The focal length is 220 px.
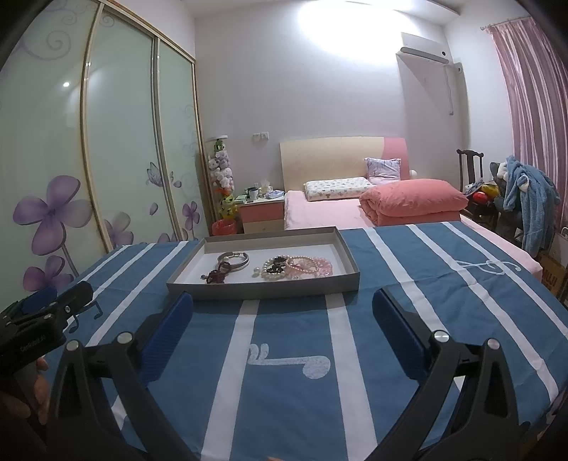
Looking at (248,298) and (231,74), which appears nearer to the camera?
(248,298)

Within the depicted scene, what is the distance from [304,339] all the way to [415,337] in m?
0.210

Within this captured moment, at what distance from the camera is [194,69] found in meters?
1.904

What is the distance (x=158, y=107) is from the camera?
1.326 m

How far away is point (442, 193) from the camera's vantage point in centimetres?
113.0

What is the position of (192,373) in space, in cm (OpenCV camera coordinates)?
(-10.9, 17.2, 20.5)

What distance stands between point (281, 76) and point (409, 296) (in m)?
2.489

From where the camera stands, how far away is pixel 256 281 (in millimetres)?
387

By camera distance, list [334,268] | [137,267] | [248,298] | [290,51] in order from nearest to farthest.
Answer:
[248,298]
[334,268]
[137,267]
[290,51]

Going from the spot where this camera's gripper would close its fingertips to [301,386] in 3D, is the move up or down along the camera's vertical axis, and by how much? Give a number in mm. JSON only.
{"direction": "down", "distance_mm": 127}

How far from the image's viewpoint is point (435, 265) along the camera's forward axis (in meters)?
0.350

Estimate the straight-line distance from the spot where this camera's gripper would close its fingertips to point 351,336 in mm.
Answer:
172

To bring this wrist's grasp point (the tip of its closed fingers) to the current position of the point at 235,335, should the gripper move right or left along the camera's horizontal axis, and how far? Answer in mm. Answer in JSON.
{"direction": "left", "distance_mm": 65}

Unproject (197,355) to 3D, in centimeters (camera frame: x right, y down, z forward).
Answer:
(-11.0, 16.0, 23.3)

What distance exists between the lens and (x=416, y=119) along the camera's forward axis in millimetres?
2057

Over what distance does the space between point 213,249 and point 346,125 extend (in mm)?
2216

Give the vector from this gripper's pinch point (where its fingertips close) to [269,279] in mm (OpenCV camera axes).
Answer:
(-25, 50, 255)

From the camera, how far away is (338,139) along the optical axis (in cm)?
216.8

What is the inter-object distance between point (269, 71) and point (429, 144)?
83.41 inches

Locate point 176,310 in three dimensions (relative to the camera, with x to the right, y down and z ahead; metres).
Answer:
(-0.051, 0.038, 0.091)

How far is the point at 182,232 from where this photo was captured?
68.67 inches

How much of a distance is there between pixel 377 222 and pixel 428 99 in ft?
7.013

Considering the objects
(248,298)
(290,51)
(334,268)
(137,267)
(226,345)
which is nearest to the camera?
(226,345)

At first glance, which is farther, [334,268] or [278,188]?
[278,188]

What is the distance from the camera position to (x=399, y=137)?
2155mm

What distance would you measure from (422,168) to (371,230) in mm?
2425
